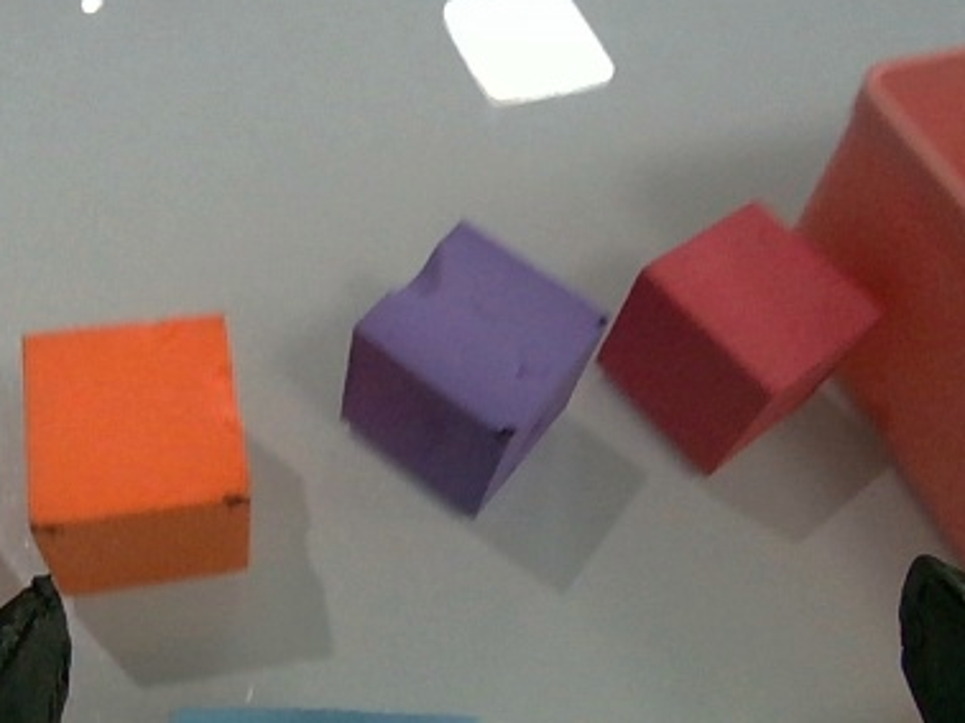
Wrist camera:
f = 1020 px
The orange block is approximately 5.8 cm in width.
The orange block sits 27.9 cm from the camera.
